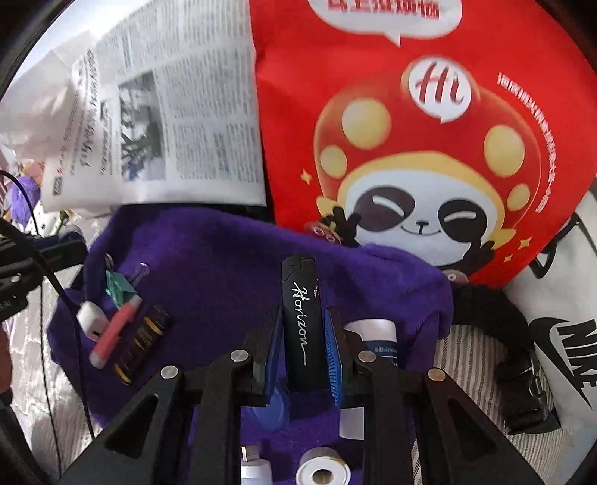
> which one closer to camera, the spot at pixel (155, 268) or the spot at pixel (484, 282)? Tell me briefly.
The spot at pixel (484, 282) is in front.
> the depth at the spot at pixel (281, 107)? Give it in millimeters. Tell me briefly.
113 mm or so.
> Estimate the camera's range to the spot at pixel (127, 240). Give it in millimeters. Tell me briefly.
Around 203 mm.
